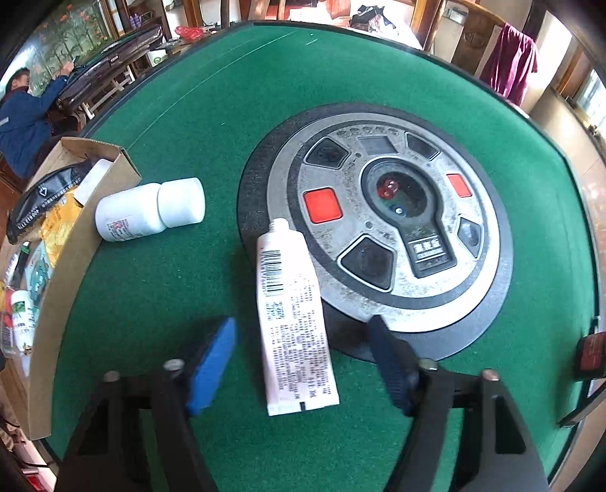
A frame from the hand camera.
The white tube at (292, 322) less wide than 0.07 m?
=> yes
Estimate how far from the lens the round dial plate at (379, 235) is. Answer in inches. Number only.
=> 5.4
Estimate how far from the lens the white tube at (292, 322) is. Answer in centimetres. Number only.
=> 10.8
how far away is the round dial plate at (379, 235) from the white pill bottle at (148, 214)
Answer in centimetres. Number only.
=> 14.4
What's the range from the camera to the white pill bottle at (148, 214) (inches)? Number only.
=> 4.8
